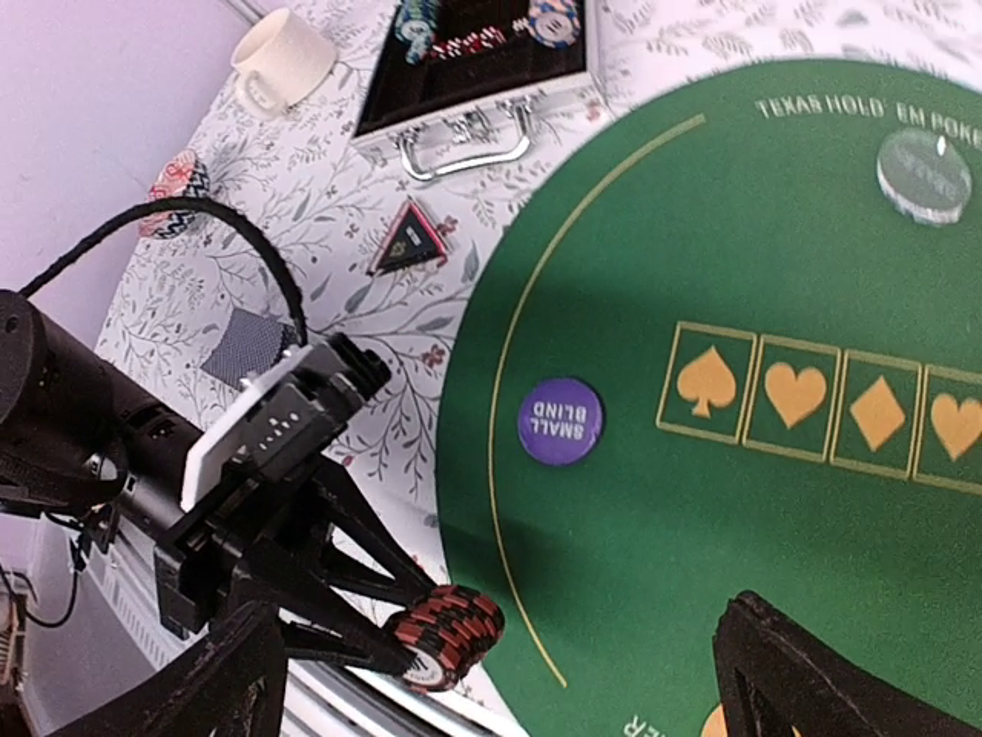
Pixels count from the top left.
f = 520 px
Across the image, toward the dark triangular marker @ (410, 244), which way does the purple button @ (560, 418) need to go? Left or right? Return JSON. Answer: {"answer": "left"}
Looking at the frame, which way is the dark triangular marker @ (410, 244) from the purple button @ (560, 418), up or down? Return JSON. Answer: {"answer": "up"}
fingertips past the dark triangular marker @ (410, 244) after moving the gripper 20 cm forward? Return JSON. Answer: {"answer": false}
